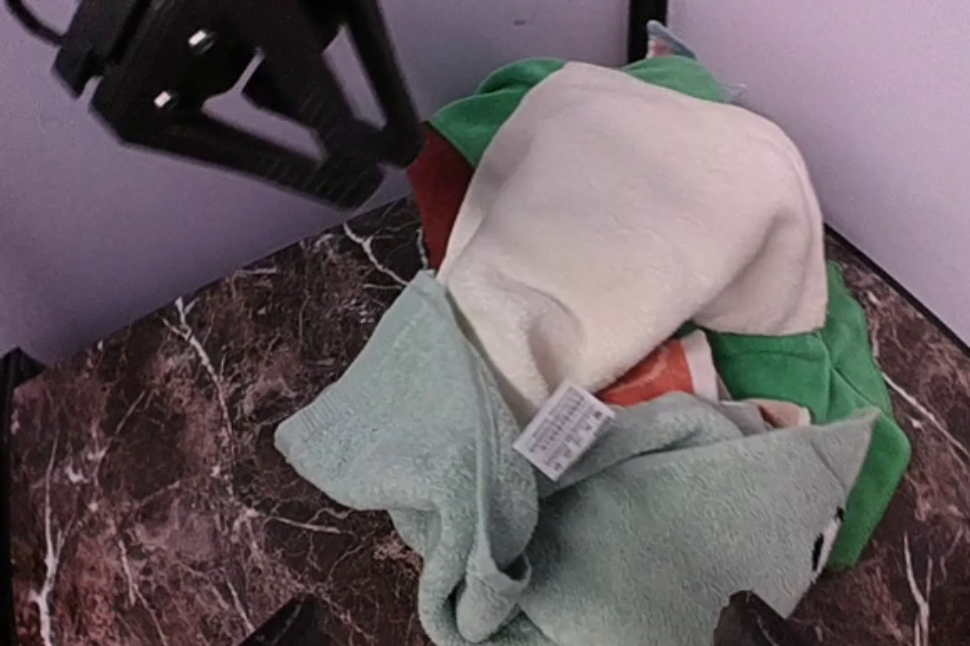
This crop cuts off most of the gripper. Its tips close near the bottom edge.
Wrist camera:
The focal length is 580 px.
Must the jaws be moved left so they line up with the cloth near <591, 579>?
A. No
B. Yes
A
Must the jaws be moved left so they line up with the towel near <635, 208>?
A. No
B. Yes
A
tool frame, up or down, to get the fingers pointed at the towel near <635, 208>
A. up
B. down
A
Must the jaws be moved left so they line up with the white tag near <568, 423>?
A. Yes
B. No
B
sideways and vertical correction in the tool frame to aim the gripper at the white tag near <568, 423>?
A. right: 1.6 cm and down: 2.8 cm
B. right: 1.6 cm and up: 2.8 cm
A
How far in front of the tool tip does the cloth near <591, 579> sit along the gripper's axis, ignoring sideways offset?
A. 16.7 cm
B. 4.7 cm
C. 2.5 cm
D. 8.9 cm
D
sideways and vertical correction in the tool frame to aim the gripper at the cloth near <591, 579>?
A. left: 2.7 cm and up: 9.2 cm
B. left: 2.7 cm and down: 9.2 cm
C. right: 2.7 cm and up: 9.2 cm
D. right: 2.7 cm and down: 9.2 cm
D
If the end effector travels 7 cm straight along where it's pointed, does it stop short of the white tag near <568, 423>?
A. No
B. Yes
B
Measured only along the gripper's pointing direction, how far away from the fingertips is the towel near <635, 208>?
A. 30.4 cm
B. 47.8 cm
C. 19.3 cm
C
